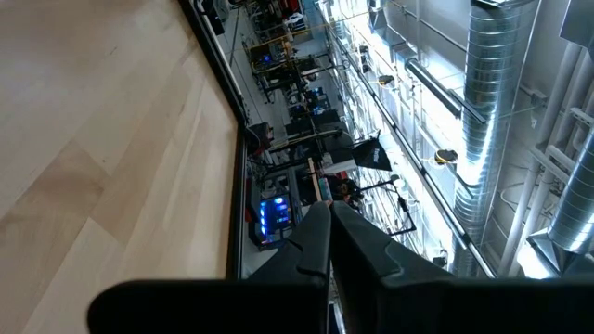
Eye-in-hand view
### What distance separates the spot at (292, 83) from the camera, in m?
Approximately 4.778 meters

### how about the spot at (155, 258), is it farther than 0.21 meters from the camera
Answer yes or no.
Yes

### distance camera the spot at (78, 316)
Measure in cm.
Approximately 20.4 centimeters

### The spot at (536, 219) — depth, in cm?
Approximately 314.9 centimeters

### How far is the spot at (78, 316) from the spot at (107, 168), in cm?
Approximately 12.3 centimeters

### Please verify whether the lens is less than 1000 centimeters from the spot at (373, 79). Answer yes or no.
Yes

